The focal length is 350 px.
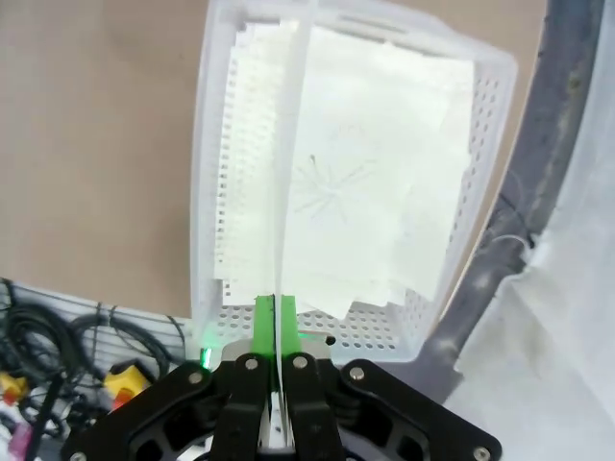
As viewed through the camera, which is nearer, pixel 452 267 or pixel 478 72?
pixel 478 72

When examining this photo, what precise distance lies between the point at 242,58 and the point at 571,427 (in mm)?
1436

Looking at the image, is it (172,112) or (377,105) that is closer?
(377,105)

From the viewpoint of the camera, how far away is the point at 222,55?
0.211 metres

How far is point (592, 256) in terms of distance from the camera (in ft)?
3.261

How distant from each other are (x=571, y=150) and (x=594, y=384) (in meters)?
0.949

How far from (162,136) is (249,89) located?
94 mm

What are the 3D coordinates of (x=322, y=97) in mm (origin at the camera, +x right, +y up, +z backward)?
(11, 105, -245)

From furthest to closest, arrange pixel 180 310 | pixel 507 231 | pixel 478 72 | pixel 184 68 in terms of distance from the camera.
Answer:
pixel 507 231 > pixel 180 310 > pixel 184 68 > pixel 478 72

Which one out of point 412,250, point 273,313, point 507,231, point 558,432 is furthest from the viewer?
point 507,231

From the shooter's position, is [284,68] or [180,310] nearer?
[284,68]

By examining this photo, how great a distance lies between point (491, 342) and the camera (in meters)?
1.435

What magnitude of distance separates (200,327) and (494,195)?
0.312 m

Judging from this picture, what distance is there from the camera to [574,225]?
3.641ft

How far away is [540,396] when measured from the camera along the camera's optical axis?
3.449 feet

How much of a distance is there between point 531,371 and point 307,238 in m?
1.352

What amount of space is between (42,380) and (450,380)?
1859 mm

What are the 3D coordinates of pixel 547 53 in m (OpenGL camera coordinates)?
(0.942, 0.731, -1.001)

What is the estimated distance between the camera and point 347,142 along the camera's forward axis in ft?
0.856

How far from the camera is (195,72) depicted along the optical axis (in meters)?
0.256

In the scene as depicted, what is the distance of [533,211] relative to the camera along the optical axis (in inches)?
51.27

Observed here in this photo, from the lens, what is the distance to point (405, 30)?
0.675ft

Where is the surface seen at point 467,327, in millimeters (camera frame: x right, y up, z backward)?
(787, -436, -1568)
